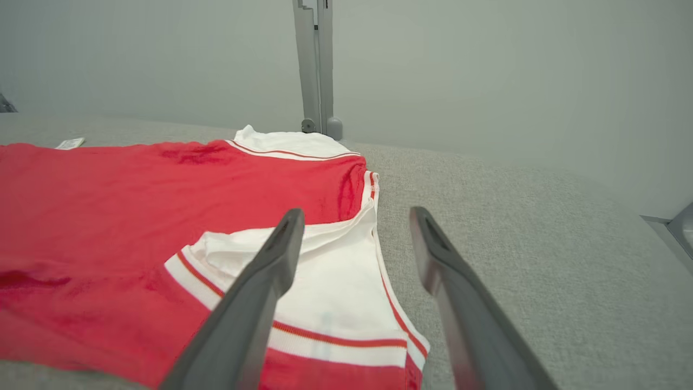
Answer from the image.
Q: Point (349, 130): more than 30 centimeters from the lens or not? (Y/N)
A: Y.
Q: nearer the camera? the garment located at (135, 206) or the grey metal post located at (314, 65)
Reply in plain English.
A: The garment is the nearer one.
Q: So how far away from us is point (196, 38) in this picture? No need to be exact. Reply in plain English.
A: Its depth is about 58 centimeters.
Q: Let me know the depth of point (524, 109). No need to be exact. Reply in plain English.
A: Somewhere near 57 centimeters.
